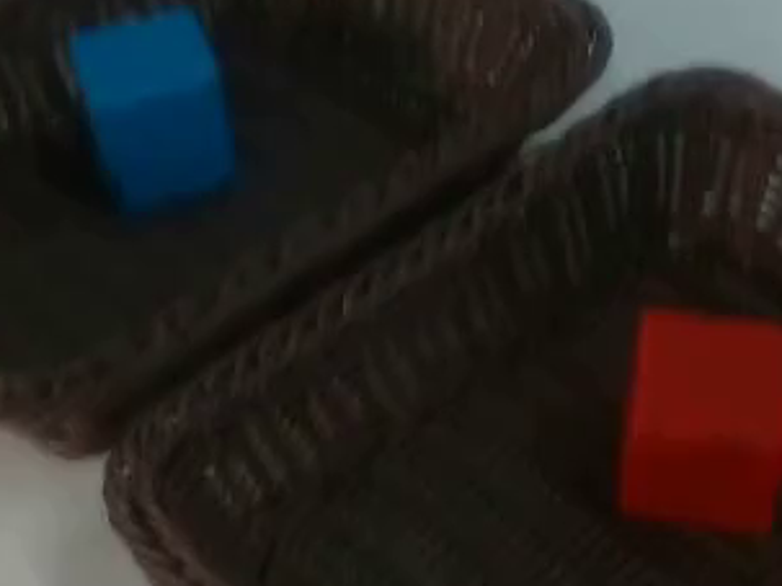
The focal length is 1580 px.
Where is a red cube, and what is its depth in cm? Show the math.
Location: (711, 404)
Edge pixels: (698, 525), (724, 318)
Span in the image = √((724 - 698)² + (525 - 318)²) = 209 px
Actual span ≈ 6.8 cm
Distance = focal length × actual span / span in the image = 1580 × 6.8 / 209 = 51.4 cm
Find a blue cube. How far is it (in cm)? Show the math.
Location: (148, 76)
Edge pixels: (134, 22), (180, 199)
Span in the image = √((180 - 134)² + (199 - 22)²) = 183 px
Actual span ≈ 6.8 cm
Distance = focal length × actual span / span in the image = 1580 × 6.8 / 183 = 58.7 cm
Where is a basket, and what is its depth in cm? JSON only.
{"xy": [372, 502], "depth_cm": 52.7}
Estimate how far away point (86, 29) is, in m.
0.636
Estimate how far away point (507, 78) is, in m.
0.628
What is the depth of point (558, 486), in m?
0.530
